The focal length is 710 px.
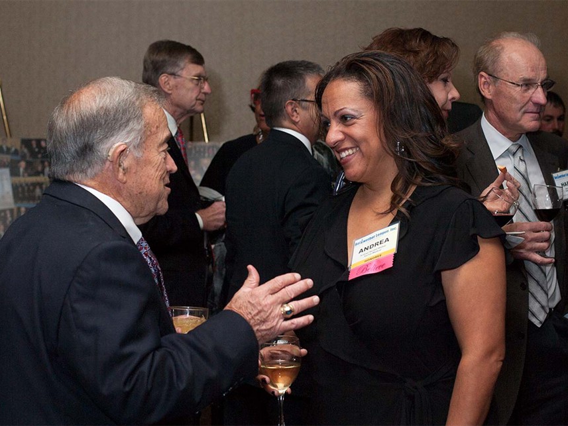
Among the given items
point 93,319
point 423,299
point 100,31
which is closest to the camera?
point 93,319

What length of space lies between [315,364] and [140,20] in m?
4.44

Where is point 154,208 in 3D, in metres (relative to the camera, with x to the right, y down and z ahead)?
(-0.30, -0.01, 1.66)

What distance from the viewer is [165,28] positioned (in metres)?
5.76

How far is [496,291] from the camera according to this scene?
1723 mm

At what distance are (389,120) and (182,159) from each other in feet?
5.35

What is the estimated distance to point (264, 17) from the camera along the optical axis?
5811mm

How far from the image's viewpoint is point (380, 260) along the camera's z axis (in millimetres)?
1792

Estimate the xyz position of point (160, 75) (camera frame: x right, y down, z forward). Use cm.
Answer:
(-66, -73, 380)

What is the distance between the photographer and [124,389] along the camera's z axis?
134cm

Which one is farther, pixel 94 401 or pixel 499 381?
pixel 499 381

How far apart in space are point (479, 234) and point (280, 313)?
1.72ft

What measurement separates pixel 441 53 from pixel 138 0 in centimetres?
391

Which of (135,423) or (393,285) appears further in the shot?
(393,285)

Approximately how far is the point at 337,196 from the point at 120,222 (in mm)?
804

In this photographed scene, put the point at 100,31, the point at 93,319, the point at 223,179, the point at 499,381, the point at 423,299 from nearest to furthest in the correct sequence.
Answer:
the point at 93,319 < the point at 423,299 < the point at 499,381 < the point at 223,179 < the point at 100,31

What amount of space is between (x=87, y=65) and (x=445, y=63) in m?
4.00

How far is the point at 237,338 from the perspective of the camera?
1504 mm

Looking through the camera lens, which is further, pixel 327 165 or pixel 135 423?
pixel 327 165

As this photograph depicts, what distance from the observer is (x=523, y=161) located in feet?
8.77

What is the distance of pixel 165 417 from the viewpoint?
1.41 metres

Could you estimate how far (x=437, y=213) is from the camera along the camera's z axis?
5.94ft

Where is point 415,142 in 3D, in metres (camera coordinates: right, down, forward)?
(0.35, -0.19, 1.90)
